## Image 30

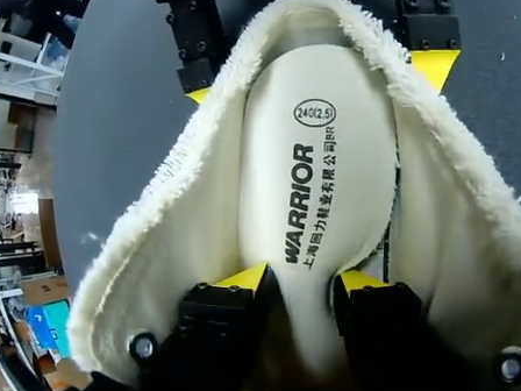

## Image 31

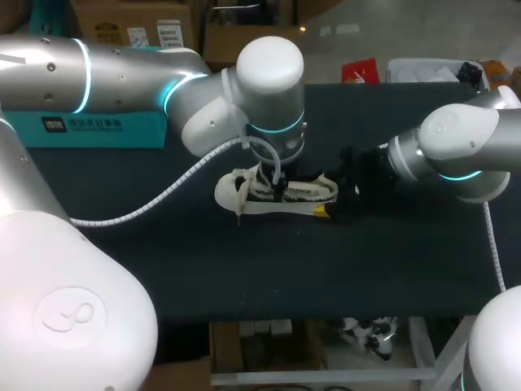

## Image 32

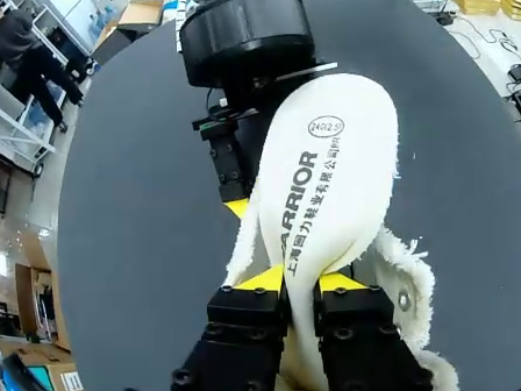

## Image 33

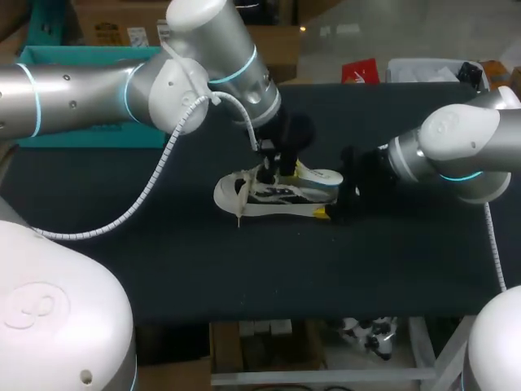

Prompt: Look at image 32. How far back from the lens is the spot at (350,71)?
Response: approx. 229 mm

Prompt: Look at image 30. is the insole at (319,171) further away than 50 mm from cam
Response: yep

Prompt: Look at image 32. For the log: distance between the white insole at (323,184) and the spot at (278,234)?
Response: approx. 28 mm

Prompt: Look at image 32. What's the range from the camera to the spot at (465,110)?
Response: approx. 175 mm

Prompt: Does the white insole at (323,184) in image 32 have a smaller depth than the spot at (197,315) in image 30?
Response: nope

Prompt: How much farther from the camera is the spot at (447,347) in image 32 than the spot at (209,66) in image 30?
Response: 35 mm

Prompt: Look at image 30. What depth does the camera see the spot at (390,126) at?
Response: approx. 82 mm

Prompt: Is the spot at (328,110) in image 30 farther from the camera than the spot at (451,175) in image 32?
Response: nope

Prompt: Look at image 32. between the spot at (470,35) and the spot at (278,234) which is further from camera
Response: the spot at (470,35)

